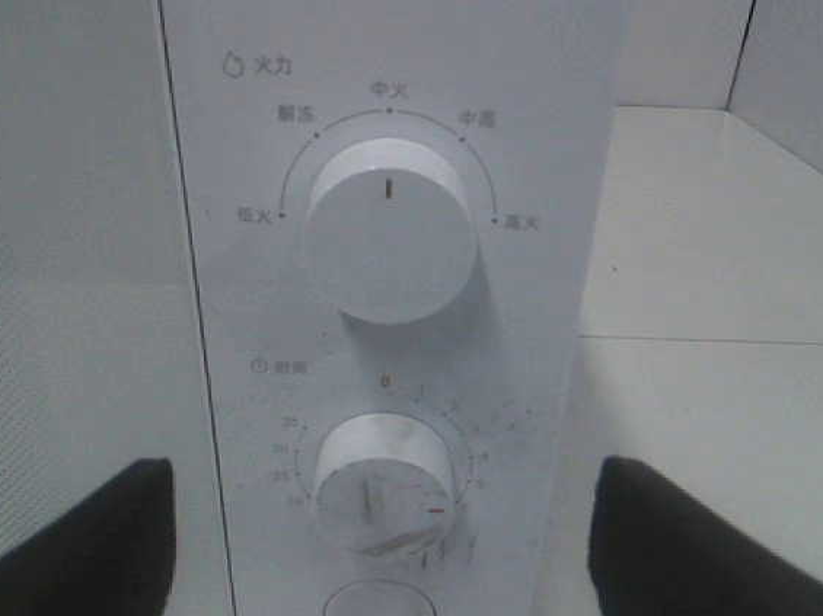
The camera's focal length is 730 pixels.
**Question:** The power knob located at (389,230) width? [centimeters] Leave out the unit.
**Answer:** 3.5

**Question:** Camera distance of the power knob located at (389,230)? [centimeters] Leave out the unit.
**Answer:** 14.9

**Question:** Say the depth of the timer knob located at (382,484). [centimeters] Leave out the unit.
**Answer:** 18.3

